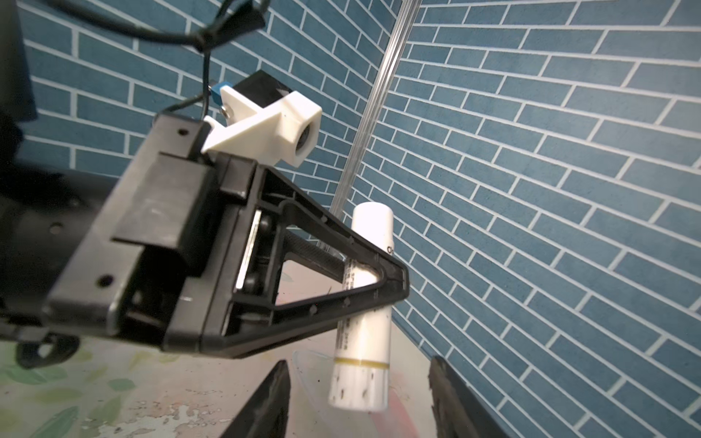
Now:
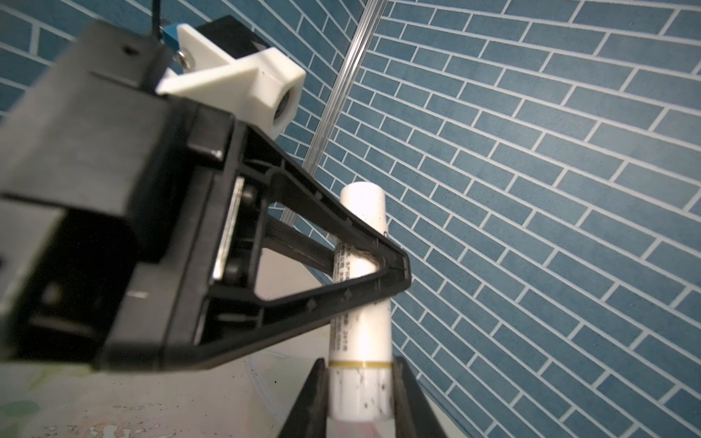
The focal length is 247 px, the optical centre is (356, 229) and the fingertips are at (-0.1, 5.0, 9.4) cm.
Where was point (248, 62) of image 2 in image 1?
[272, 109]
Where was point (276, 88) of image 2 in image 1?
[295, 127]
